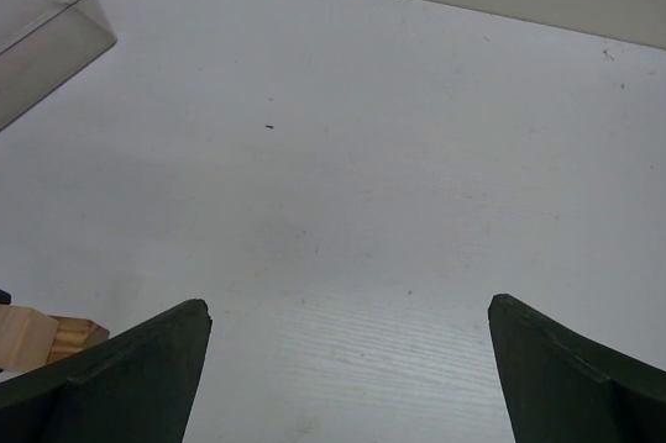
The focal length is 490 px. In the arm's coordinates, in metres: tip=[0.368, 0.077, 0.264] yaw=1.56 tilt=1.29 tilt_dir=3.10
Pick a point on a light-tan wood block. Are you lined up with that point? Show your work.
Light-tan wood block: pixel (10, 338)
Spot straight below the gripper: (333, 399)
Gap right in the picture ≈ -0.163 m
Gap up in the picture ≈ 0.013 m
Picture right, in the arm's axes = (cos(yaw), sin(yaw)) = (cos(1.56), sin(1.56)) = (0.011, 1.000)
Picture up, in the arm's axes = (-sin(yaw), cos(yaw)) = (-1.000, 0.011)
Move = gap right × picture right + gap up × picture up = -0.163 × (0.011, 1.000) + 0.013 × (-1.000, 0.011) = (-0.015, -0.163) m
New position = tip + move = (0.368, 0.077) + (-0.015, -0.163) = (0.353, -0.086) m
Length of the move = √((-0.015)² + (-0.163)²) = 0.164 m
Lined up (within 0.02 m)? 0.164 ≥ 0.02, so no
